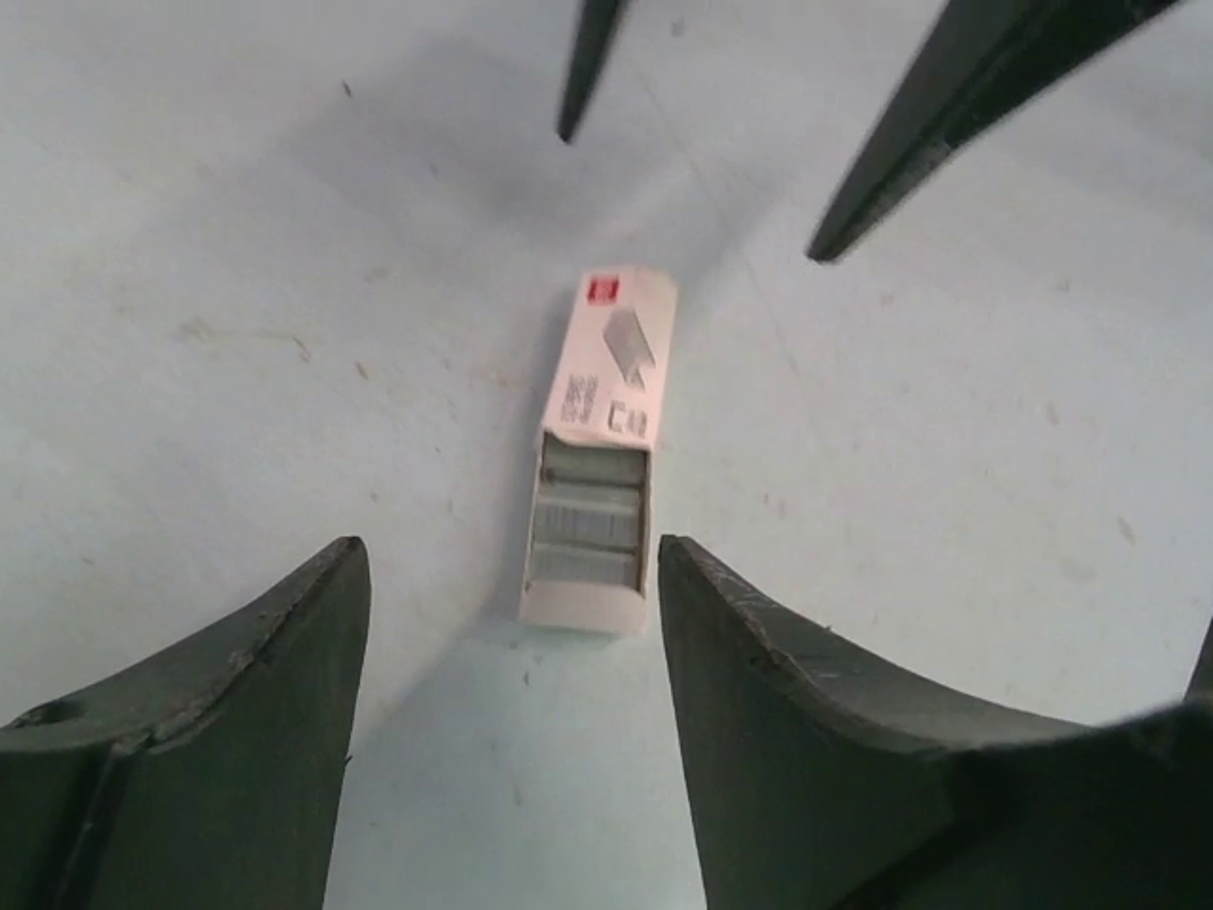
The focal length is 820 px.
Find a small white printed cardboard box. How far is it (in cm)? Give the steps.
Position in the image: (586, 564)
Edge pixels: (541, 440), (650, 453)
Apparent size = sqrt((650 - 541)**2 + (453 - 440)**2) = 110 px
True size ~ 2.8 cm
Distance from the camera = focal length * true size / apparent size = 820 * 2.8 / 110 = 20.9 cm
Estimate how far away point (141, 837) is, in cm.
6.0
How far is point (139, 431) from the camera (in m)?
0.220
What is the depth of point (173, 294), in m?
0.247
